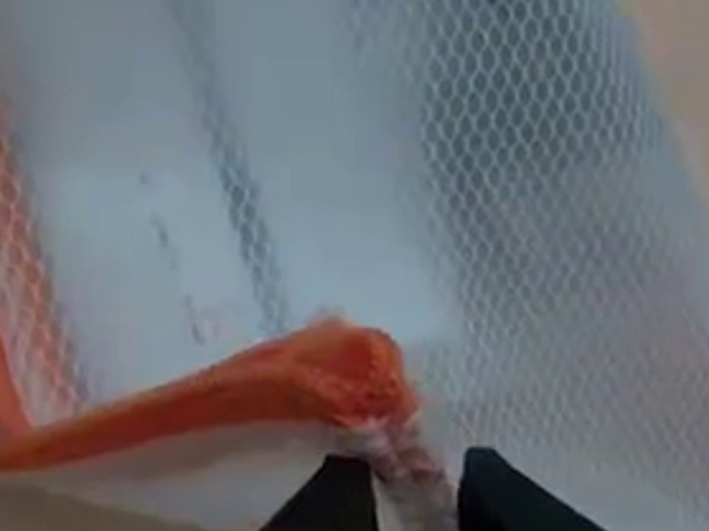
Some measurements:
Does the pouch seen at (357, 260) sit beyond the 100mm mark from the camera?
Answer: yes
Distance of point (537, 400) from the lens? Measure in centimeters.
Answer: It's about 21.9cm away.
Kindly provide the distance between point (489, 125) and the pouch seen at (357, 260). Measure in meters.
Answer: 0.059m
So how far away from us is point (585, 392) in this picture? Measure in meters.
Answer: Close to 0.224m.
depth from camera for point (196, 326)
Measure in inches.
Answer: Its depth is about 7.5in.
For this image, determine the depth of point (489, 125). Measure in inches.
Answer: The camera is 9.3in from point (489, 125).
